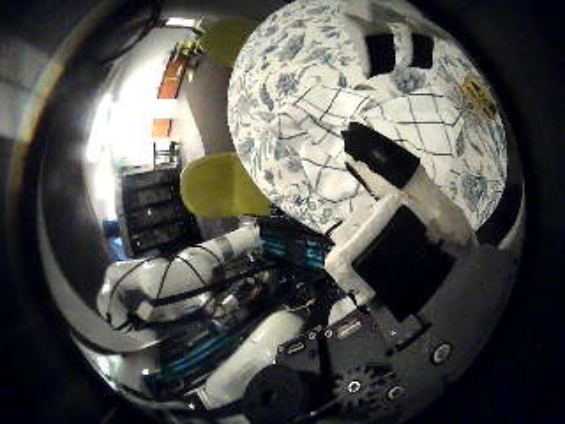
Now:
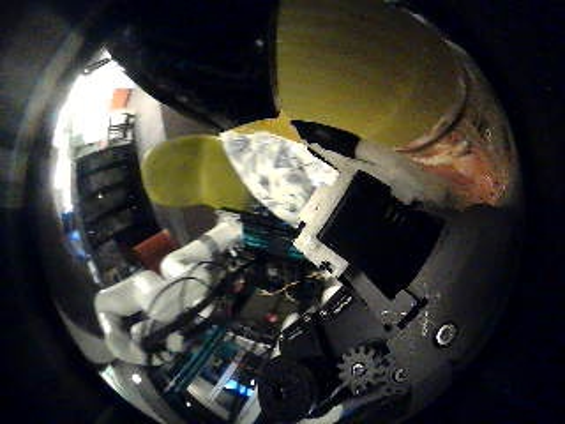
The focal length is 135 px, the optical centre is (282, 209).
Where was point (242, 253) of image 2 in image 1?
[261, 260]
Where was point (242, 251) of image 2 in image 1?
[261, 258]
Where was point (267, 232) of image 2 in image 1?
[283, 235]
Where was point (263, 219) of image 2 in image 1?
[279, 222]
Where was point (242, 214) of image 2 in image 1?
[260, 217]
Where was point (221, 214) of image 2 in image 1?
[243, 218]
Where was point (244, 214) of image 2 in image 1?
[262, 217]
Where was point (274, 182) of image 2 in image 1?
[278, 176]
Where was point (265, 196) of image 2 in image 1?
[272, 192]
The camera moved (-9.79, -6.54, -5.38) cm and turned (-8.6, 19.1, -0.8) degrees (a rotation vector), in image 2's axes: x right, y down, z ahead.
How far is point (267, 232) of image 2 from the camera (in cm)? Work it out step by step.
Match in image 1: (283, 235)
Lens distortion: small
Corrected for the turn = (283, 235) rotated by (8.6, -19.1, 0.8) degrees = (236, 215)
Parallax in x = 236 - 267 = -31 px
Pixels from centre = 236 - 282 = -46 px
Depth = (focal length × move right - pixels from centre × move ahead) / parallax = (135 × (-9.79) - (-46) × (-5.38)) / (-31) = (-1321.65 - 247.48) / (-31) = -1569.13 / (-31) = 50.6 cm
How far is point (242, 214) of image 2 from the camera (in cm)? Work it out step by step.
Match in image 1: (260, 217)
Lens distortion: small
Corrected for the turn = (260, 217) rotated by (8.6, -19.1, 0.8) degrees = (209, 196)
Parallax in x = 209 - 242 = -33 px
Pixels from centre = 209 - 282 = -73 px
Depth = (focal length × move right - pixels from centre × move ahead) / parallax = (135 × (-9.79) - (-73) × (-5.38)) / (-33) = (-1321.65 - 392.74) / (-33) = -1714.39 / (-33) = 52.0 cm
